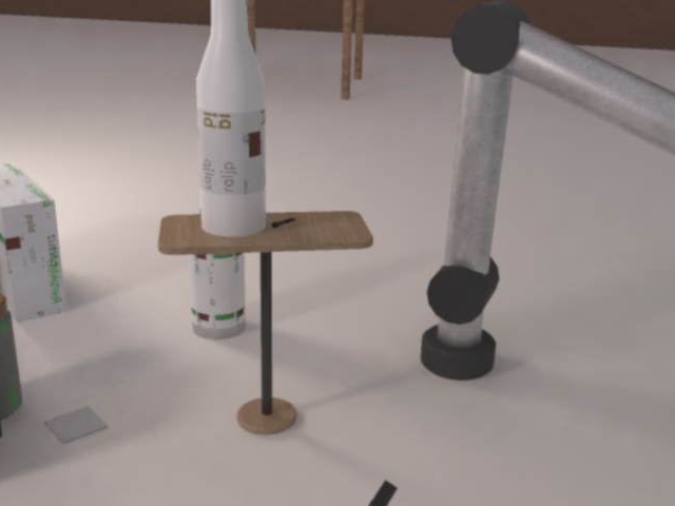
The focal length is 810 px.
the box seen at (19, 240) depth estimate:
1010 mm
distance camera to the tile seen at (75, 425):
828 mm
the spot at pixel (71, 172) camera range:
1672 mm
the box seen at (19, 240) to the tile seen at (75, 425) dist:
292 mm
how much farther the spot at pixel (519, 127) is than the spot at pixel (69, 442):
1406 mm
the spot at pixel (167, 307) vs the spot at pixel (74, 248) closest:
the spot at pixel (167, 307)
